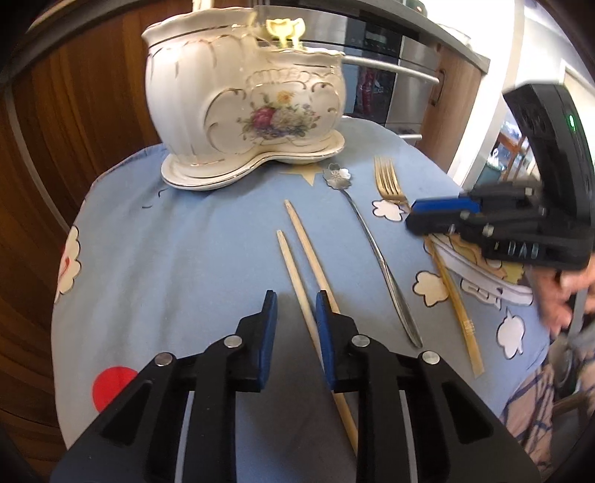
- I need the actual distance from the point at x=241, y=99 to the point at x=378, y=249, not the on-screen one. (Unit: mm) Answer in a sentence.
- Measured in 3D, the distance from the point at x=241, y=99 to the point at x=378, y=249 is 142 mm.
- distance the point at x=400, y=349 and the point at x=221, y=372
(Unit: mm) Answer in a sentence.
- The direct distance between the point at x=400, y=349 and the point at x=221, y=372 works out to 99 mm.
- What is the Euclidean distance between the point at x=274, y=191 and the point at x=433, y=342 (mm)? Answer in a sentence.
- The Euclidean distance from the point at x=274, y=191 to the point at x=433, y=342 measures 167 mm.
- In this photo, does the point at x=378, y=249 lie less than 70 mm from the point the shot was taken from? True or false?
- False.
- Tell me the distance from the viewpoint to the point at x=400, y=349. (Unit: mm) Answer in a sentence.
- The distance from the camera to the point at x=400, y=349 is 111 mm.
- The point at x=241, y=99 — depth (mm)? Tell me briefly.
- The point at x=241, y=99 sits 130 mm from the camera.
